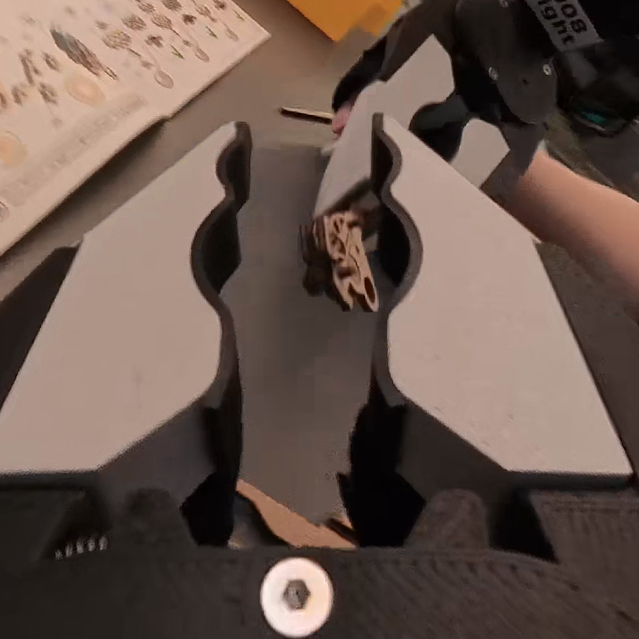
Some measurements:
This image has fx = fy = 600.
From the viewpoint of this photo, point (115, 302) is 86 millimetres away.
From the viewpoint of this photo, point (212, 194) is 103 millimetres away.
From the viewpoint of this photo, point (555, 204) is 413 millimetres away.
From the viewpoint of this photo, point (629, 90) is 2466 millimetres away.
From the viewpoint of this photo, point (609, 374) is 77 millimetres away.
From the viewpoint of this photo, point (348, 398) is 255 millimetres away.
